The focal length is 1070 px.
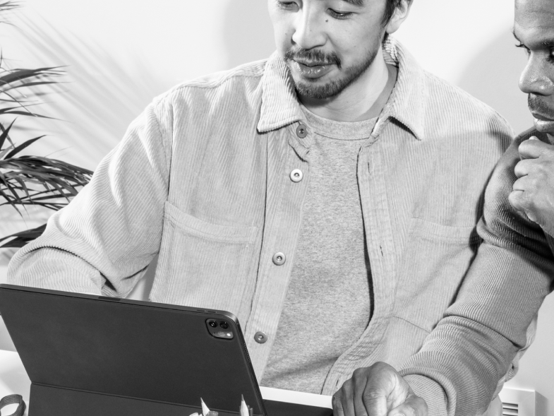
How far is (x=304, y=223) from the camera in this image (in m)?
1.77

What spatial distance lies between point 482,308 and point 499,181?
0.21 meters

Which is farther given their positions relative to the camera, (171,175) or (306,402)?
(171,175)

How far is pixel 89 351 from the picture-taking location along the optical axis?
1209 millimetres

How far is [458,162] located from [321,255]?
0.27 meters

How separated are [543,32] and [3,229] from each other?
192 cm

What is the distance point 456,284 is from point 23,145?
50.6 inches

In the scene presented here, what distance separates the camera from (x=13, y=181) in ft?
9.09

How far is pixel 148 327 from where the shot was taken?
1133mm

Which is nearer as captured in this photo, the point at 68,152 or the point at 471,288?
the point at 471,288

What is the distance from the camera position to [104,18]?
2.61m

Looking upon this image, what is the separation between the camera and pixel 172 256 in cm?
180

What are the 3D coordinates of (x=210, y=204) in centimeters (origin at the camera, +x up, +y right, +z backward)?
(1, -11, -180)

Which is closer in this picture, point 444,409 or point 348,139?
point 444,409

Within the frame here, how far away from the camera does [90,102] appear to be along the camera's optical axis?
2.70 metres

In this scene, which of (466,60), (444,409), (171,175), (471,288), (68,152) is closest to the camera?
(444,409)

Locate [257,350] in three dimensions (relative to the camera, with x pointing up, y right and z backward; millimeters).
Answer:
(-231, -29, -1743)

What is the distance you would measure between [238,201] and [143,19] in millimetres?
914

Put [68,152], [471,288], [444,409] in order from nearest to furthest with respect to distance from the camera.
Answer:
[444,409] → [471,288] → [68,152]

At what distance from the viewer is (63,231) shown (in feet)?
5.82

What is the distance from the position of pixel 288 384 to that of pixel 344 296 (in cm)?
17

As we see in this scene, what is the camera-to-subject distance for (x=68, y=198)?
8.86 feet

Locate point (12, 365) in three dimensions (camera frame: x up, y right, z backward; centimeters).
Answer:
(-22, -37, -158)
